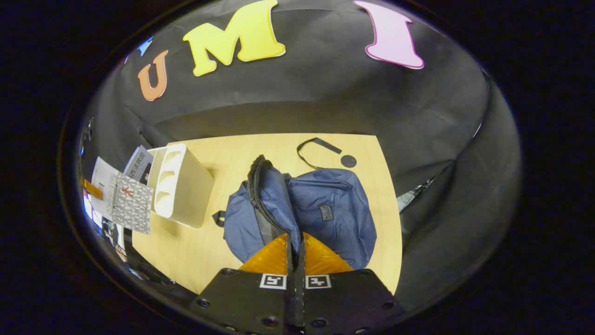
I need to know which is nearer the camera, point (293, 196) or point (411, 187). point (293, 196)
I need to know which is nearer the camera, point (300, 128) or point (399, 97). point (399, 97)
I need to know which is nearer the camera, point (388, 74) or point (370, 135). point (388, 74)
Work out how far point (171, 177) is from the camera's viewpoint. In inches, please. 12.1 in
Based on this photo, what's the distance between point (293, 196) and point (411, 187)? In inches, please. 30.9 in
How far is point (370, 135) from point (171, 177)? In inches, please. 28.0 in
